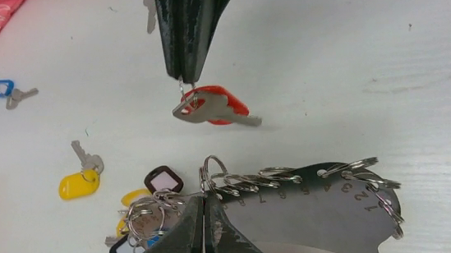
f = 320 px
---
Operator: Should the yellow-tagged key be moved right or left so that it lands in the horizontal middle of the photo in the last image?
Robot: right
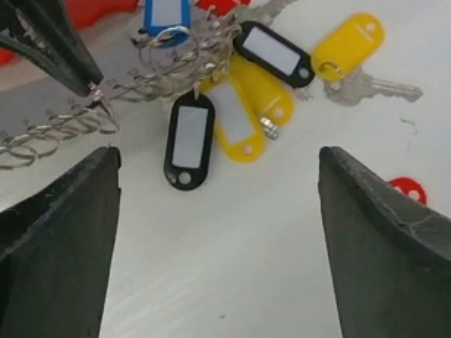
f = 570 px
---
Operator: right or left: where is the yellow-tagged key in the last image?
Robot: right
